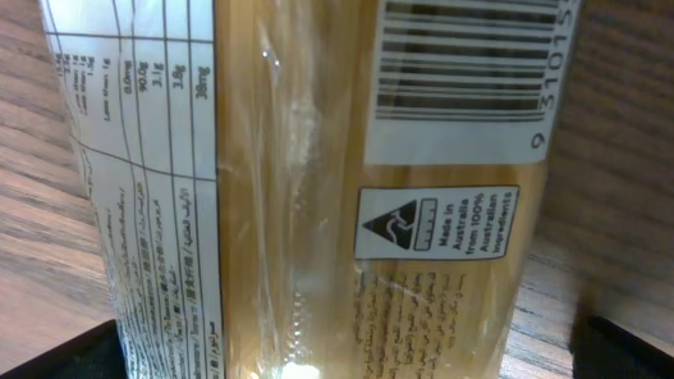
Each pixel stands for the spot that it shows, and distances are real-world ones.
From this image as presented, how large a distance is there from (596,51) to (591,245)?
0.040 m

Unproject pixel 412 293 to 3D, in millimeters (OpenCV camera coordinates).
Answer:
(11, 15, 61)

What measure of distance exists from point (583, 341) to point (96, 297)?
0.123 m

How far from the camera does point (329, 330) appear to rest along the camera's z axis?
0.062 m

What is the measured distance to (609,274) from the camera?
9.1cm

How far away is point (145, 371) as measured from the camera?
0.074m

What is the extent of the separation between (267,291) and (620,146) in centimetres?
7.3

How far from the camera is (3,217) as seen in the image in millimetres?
107

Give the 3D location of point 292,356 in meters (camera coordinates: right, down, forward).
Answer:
(-0.007, 0.026, 0.064)

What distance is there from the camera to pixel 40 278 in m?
0.113

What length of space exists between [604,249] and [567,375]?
0.036m

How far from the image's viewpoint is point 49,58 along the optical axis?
0.091m

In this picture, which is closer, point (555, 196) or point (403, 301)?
point (403, 301)

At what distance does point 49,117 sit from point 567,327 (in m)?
0.131

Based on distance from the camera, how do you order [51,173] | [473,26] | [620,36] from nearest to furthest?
[473,26] → [620,36] → [51,173]

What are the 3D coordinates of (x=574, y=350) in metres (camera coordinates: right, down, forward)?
(0.057, 0.038, 0.098)

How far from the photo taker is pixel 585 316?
0.312ft

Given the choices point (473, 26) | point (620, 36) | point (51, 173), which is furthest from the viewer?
point (51, 173)

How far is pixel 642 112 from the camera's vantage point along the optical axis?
0.079 m

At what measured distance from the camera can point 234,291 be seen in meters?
0.061

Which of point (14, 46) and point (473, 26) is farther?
point (14, 46)

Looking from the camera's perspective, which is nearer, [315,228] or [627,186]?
[315,228]

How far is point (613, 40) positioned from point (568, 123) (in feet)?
0.053
